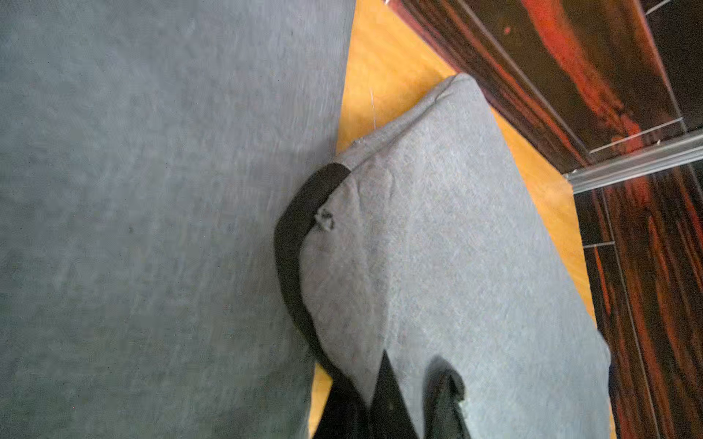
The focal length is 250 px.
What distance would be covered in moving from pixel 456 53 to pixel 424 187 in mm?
265

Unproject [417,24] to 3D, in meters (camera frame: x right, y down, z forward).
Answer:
(0.076, -0.223, 0.301)

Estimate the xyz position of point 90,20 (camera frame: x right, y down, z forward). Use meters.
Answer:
(-0.095, -0.067, 0.088)

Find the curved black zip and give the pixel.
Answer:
[292,243]

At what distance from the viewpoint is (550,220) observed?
42.0cm

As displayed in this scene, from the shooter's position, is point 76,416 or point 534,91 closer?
point 76,416

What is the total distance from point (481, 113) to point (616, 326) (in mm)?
458

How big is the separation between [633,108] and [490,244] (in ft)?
1.281

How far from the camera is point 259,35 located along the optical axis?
5.10 inches

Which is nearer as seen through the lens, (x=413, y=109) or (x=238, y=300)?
(x=238, y=300)

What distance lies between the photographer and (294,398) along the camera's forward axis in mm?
104

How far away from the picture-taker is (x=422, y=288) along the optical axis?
0.459ft

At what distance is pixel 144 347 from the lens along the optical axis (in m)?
0.082

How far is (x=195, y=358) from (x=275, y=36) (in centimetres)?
15.0

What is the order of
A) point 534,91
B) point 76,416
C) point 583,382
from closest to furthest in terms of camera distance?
point 76,416 → point 583,382 → point 534,91

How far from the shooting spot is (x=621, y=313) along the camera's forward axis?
42.4 centimetres

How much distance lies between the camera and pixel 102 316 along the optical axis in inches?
2.83

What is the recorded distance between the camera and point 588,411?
0.778ft
